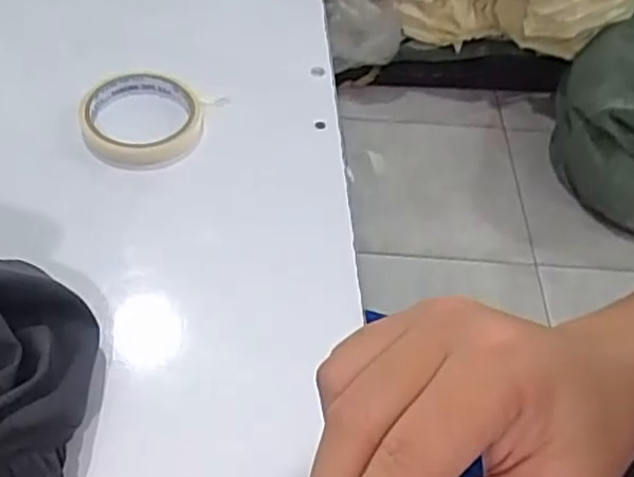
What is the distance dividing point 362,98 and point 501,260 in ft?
1.691

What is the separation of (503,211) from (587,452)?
4.578 feet

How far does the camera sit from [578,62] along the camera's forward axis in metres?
1.667

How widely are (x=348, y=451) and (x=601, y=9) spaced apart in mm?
1562

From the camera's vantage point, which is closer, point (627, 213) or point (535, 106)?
point (627, 213)

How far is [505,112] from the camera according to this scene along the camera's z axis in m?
1.782

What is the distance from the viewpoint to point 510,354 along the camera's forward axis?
0.207 m

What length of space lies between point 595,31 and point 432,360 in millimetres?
1579

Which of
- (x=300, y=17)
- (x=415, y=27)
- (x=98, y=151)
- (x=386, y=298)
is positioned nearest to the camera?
(x=98, y=151)

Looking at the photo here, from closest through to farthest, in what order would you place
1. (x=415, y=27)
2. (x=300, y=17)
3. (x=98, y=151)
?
1. (x=98, y=151)
2. (x=300, y=17)
3. (x=415, y=27)

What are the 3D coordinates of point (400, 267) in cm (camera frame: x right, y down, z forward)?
(16.9, 5.9, 145.4)

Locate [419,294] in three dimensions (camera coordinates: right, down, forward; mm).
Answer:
(207, 112, 1456)

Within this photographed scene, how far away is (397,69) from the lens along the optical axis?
1.713 meters

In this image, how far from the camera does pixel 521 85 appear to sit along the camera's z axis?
1.794 meters

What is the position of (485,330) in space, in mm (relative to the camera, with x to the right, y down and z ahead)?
(50, 27, 214)

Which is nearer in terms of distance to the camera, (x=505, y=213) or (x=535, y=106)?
(x=505, y=213)

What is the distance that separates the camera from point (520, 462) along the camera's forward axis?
0.215 metres

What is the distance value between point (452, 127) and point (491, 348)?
1.588m

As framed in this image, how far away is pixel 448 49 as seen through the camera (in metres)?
1.705

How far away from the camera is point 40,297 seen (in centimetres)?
39.2

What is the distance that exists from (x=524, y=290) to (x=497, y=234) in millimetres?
128

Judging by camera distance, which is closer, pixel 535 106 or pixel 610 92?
pixel 610 92

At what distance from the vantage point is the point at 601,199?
1.515 meters
